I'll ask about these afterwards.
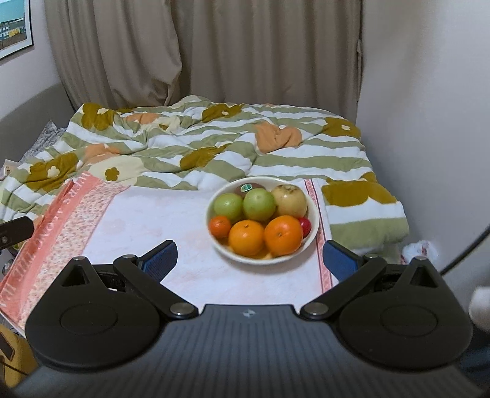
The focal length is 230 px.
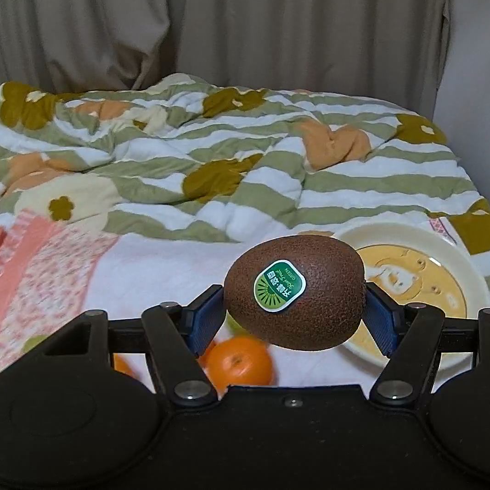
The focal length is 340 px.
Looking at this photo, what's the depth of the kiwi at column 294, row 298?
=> That's 12.7 cm.
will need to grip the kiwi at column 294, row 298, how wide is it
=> Close to 5.8 cm.
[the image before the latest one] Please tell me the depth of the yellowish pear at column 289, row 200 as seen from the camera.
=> Its depth is about 37.9 cm.
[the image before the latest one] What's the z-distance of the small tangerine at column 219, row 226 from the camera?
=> That's 36.1 cm.
